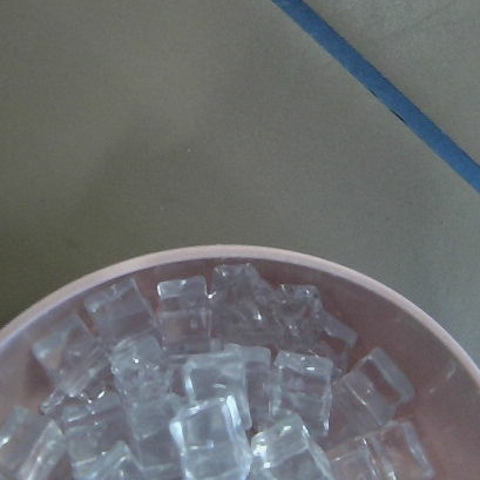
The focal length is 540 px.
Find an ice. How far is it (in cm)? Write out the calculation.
Location: (209, 435)
Endpoints: (180, 453), (244, 434)
Apparent size = √((244 − 180)² + (453 − 434)²) = 67 px
Physical size ≈ 2.5 cm
Distance from the camera = focal length × physical size ÷ apparent size = 540 × 2.5 ÷ 67 = 20.1 cm
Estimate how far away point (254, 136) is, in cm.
26.3
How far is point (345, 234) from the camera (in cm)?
26.8
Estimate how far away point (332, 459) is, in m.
0.214
